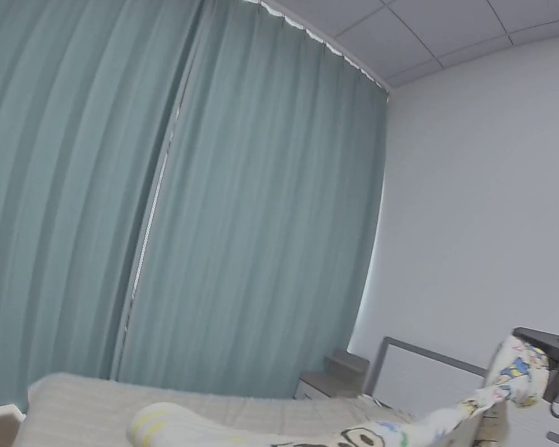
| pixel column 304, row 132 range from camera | 78.5 in |
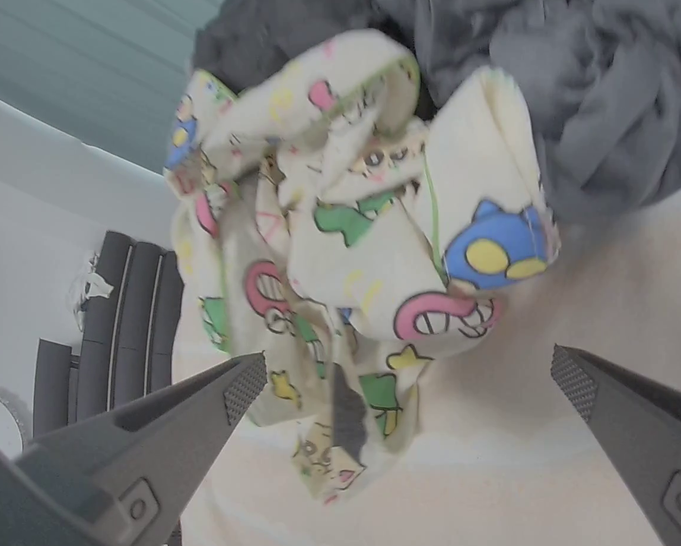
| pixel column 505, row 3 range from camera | 3.8 in |
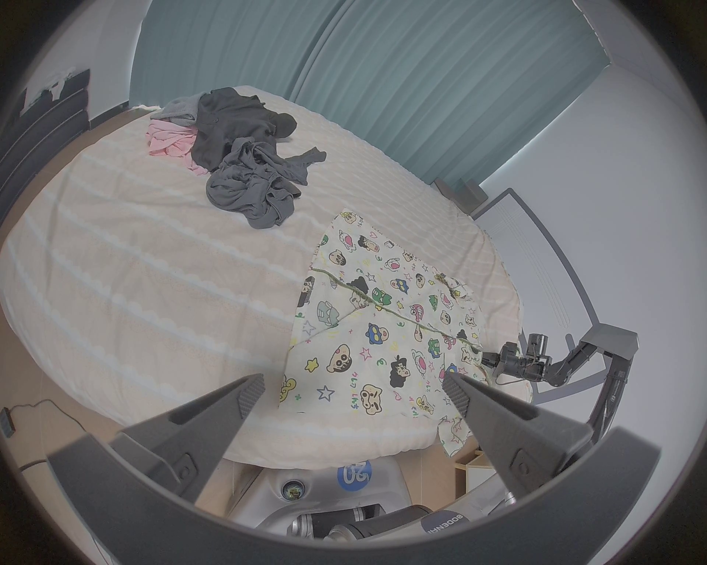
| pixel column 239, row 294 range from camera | 10.3 in |
